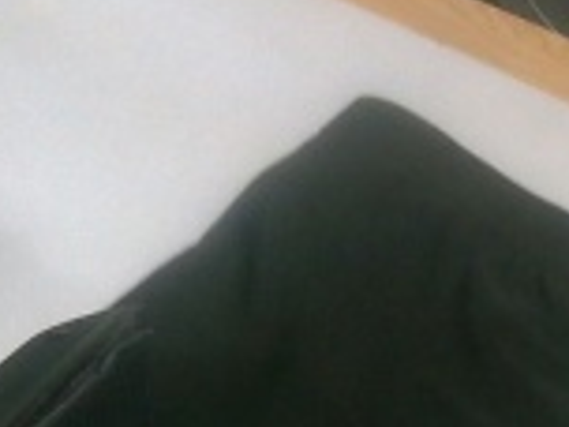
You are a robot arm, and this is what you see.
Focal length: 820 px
1. the depth at the point at <305, 170>?
a) 19.3 centimeters
b) 36.1 centimeters
b)
2. depth of the point at <432, 99>
a) 26.2 centimeters
b) 42.4 centimeters
c) 16.2 centimeters
b)
3. What is the true 3D distance from the point at <552, 309> to the point at <432, 99>?
a) 54.9 centimeters
b) 30.0 centimeters
c) 16.4 centimeters
d) 8.9 centimeters
c)
4. Tell me how far into the scene the point at <263, 230> sits, measured from the camera.
a) 33.4 centimeters
b) 69.4 centimeters
a)
5. Is the point at <398, 237> in excess of 58 centimeters from the lens?
a) Yes
b) No
b)
6. What's the range from the camera to the point at <552, 309>?
a) 29.1 centimeters
b) 16.8 centimeters
a)
7. What's the distance to the point at <484, 297> from the camera position?
a) 58.0 centimeters
b) 30.0 centimeters
b)
